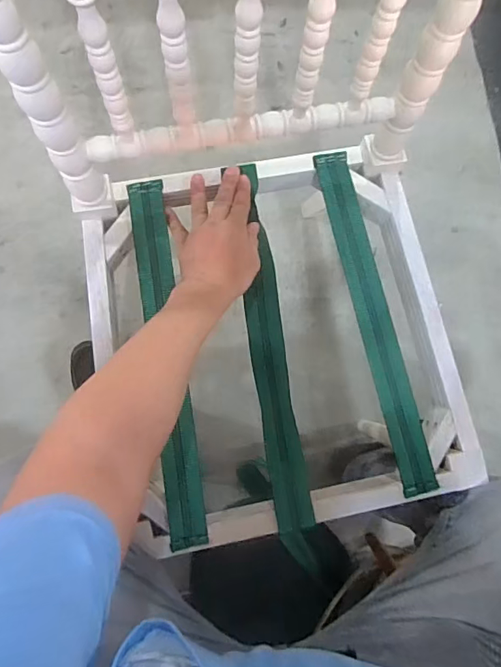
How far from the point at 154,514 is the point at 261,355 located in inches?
9.14

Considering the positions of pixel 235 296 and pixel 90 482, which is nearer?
pixel 90 482

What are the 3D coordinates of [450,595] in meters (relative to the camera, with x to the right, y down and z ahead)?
(0.215, 0.282, 0.516)

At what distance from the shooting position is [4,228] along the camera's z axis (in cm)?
99.6

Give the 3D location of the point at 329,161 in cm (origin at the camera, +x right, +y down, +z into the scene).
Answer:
(10.5, -22.9, 62.8)

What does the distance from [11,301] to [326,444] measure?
0.732 m

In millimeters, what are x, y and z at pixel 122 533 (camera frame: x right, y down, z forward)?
(-95, 149, 359)

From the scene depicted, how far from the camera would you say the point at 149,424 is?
0.411m

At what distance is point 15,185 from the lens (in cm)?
99.2

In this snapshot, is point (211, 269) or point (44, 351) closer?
point (211, 269)

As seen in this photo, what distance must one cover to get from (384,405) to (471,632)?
251 millimetres

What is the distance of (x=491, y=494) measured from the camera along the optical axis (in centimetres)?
57.9

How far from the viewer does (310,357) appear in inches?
41.88

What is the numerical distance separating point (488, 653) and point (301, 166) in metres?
0.591

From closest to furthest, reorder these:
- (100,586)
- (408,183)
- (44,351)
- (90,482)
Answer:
(100,586), (90,482), (44,351), (408,183)

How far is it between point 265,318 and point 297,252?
1.578 ft

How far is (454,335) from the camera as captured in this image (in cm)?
111.6

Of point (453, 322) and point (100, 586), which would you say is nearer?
point (100, 586)

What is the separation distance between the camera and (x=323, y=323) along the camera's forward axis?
105.5cm

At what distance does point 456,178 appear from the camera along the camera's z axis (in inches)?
42.25

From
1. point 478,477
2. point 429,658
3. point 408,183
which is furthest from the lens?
point 408,183

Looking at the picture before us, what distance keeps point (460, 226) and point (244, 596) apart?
2.975 feet

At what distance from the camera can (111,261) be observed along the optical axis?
0.617 meters
